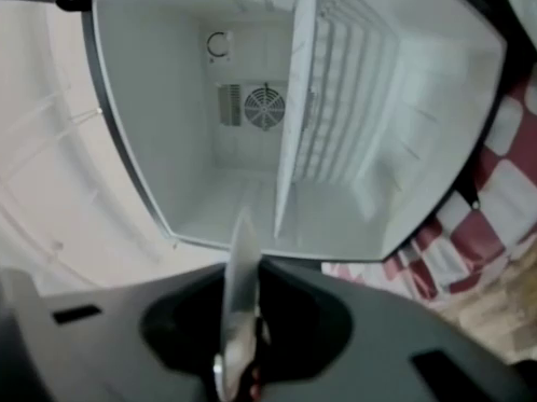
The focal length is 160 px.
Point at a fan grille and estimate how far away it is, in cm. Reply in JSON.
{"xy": [263, 106], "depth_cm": 29.8}
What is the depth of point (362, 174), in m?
0.34
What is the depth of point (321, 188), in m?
0.38
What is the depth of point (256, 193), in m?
0.37
